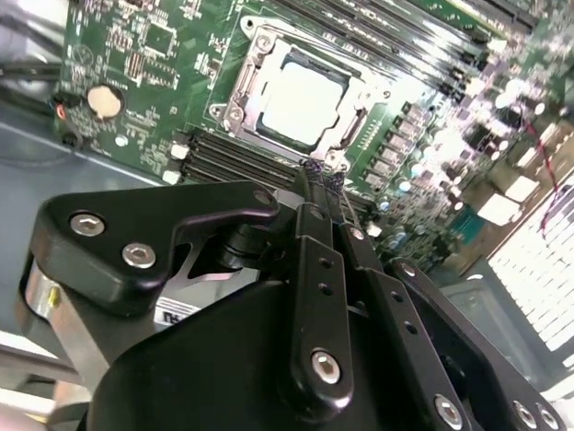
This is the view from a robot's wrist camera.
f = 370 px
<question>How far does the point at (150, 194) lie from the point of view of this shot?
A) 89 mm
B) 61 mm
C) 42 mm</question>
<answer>A)</answer>
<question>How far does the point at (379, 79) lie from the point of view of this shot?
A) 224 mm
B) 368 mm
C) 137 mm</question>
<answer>A)</answer>
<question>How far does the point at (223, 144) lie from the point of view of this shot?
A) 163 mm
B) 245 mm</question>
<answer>B)</answer>
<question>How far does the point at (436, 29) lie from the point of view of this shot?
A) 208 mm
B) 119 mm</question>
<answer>A)</answer>
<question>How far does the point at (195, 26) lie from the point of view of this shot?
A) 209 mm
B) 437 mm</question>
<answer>A)</answer>
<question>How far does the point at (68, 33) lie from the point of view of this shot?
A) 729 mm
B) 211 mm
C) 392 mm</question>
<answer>B)</answer>
